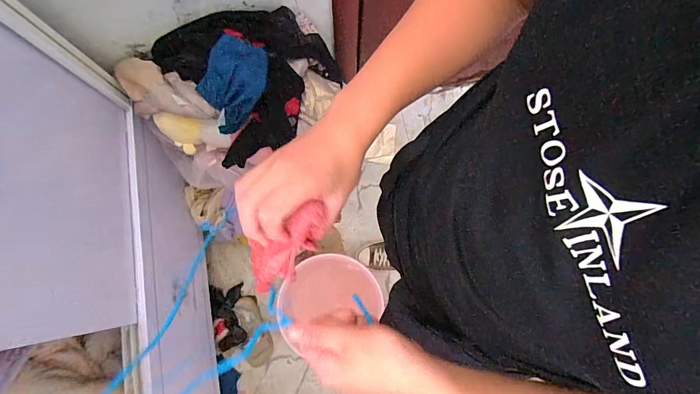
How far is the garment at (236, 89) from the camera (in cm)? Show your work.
Endpoints: (257, 44), (219, 132)
Real size: about 23.2 cm
Size in pixels = sqrt((257 - 219)^2 + (132 - 44)^2) = 96 px
Focal length: about 360 px
Depth = focal length * real size / size in pixels = 360 * 23.2 / 96 = 87.0 cm
